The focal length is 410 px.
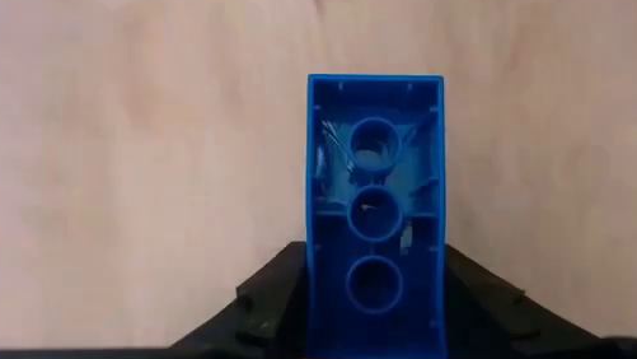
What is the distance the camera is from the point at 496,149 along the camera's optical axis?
148 millimetres

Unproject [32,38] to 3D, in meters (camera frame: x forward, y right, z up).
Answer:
(0.171, -0.116, 0.057)

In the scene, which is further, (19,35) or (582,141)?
(19,35)

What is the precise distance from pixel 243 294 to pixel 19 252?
0.123 metres

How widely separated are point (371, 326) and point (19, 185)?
144 mm

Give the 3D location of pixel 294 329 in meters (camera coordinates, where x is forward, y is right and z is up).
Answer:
(0.074, -0.004, -0.027)

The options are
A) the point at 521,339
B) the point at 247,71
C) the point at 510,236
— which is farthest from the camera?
the point at 247,71

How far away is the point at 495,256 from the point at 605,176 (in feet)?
0.165

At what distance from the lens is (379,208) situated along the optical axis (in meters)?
0.099

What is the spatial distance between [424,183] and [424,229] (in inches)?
0.44

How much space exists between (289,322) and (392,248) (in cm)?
3.7

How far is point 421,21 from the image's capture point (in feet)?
0.532

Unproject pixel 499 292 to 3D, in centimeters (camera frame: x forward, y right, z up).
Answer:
(7.4, 3.3, -2.1)

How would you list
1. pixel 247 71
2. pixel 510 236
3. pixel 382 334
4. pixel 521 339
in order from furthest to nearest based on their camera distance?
1. pixel 247 71
2. pixel 510 236
3. pixel 382 334
4. pixel 521 339

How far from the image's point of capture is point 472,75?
155 mm

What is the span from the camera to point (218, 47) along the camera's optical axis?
0.165 m

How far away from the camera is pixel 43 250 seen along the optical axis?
151mm

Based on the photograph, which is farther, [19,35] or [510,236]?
[19,35]

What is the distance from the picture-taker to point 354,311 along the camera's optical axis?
95mm

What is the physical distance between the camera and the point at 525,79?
15.4 centimetres

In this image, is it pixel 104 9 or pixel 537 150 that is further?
pixel 104 9

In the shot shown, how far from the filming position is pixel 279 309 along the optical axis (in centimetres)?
6.8

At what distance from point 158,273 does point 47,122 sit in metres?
0.075
